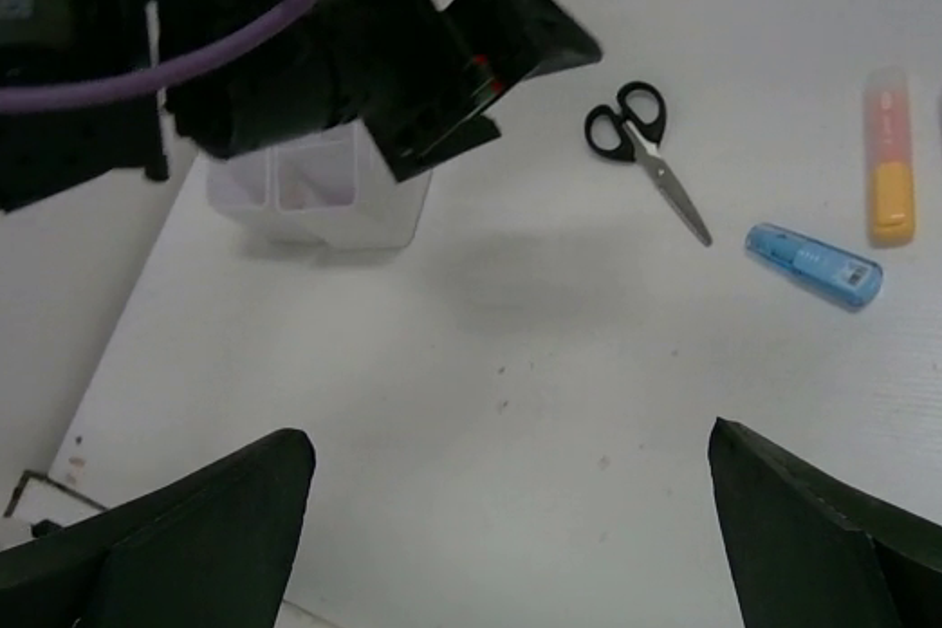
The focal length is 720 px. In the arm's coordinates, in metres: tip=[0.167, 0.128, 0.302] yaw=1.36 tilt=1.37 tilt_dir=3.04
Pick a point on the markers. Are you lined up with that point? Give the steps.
Markers: pixel (814, 262)
Where the gripper would land, going straight down: (785, 596)
Offset right in the picture ≈ 0.050 m
Offset up in the picture ≈ 0.181 m
Picture right, in the arm's axes = (cos(yaw), sin(yaw)) = (cos(1.36), sin(1.36)) = (0.209, 0.978)
Picture up, in the arm's axes = (-sin(yaw), cos(yaw)) = (-0.978, 0.209)
Move = offset right * picture right + offset up * picture up = 0.050 * (0.209, 0.978) + 0.181 * (-0.978, 0.209) = (-0.167, 0.087) m
Goal = tip + move = (0.167, 0.128) + (-0.167, 0.087) = (0.000, 0.215) m
Distance to move = sqrt((-0.167)^2 + 0.087^2) = 0.188 m
Lined up (within 0.02 m)? 0.188 >= 0.02, so no
